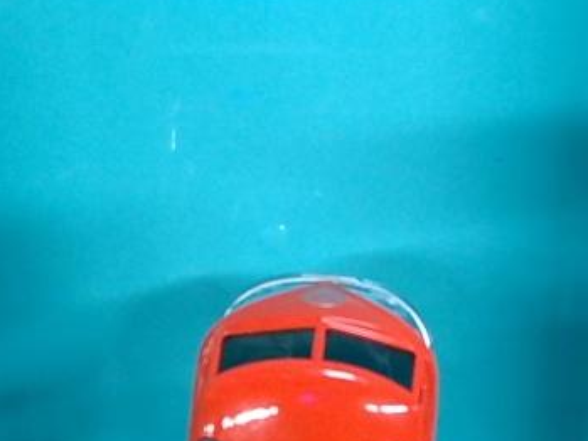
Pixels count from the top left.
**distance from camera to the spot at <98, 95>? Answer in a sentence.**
From the lens, the spot at <98, 95> is about 19.0 cm away.

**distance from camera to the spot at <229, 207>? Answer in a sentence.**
From the lens, the spot at <229, 207> is about 20.1 cm away.

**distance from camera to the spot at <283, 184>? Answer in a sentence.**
From the lens, the spot at <283, 184> is about 20.1 cm away.

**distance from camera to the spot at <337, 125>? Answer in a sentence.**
From the lens, the spot at <337, 125> is about 19.8 cm away.

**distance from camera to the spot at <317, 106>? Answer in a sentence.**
From the lens, the spot at <317, 106> is about 19.6 cm away.

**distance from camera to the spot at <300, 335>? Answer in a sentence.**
From the lens, the spot at <300, 335> is about 12.1 cm away.

